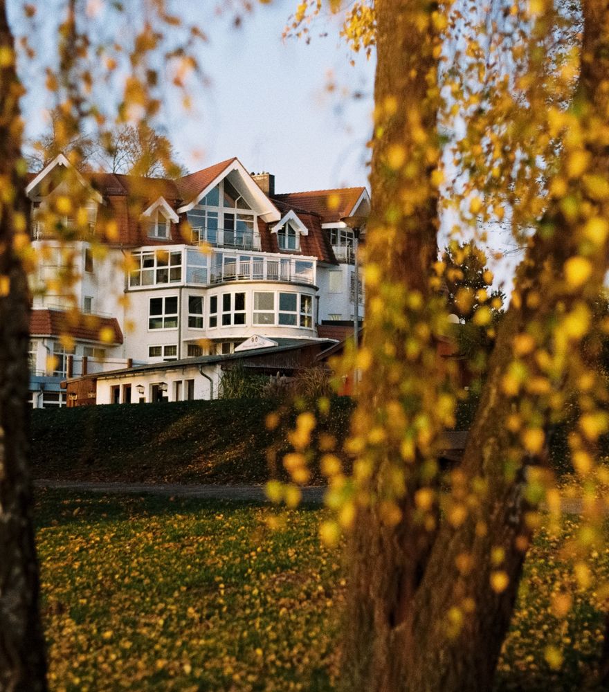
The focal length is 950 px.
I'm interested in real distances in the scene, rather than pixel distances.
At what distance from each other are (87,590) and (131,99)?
5.36 m

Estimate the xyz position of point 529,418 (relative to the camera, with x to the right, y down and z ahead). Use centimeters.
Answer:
(87, 28, 365)

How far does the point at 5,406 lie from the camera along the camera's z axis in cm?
350

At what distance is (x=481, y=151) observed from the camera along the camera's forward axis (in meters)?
4.78

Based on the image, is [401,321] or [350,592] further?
[350,592]

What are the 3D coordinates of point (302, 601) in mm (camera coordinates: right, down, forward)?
(-18, 1947, 7227)

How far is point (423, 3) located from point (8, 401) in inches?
103

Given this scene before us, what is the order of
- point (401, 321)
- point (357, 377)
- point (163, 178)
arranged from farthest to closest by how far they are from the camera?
point (357, 377)
point (163, 178)
point (401, 321)

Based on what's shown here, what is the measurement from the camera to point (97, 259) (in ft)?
11.7

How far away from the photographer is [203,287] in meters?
48.0

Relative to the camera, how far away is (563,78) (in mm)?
5250

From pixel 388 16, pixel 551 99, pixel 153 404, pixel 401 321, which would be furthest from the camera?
pixel 153 404

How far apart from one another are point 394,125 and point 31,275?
1977mm

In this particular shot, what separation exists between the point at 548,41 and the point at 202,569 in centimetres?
560

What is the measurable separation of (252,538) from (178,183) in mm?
6477

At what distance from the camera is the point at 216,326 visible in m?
47.6

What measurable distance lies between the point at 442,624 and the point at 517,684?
1.45 meters

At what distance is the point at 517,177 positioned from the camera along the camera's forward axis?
16.1 feet

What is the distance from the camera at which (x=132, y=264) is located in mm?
3705

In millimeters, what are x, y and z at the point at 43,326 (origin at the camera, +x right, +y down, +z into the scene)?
(-12119, -917, 44031)

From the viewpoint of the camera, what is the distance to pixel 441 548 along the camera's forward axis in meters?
4.18

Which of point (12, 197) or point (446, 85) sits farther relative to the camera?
point (446, 85)
